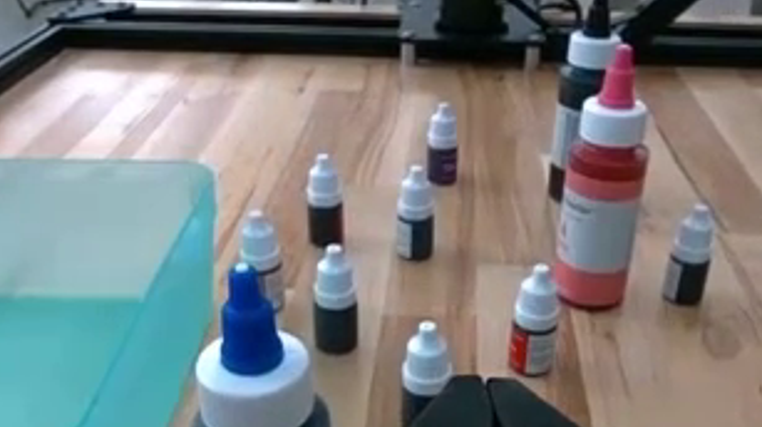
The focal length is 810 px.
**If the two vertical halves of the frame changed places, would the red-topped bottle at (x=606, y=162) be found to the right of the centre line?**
No

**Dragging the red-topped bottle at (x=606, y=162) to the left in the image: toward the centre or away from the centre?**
Toward the centre

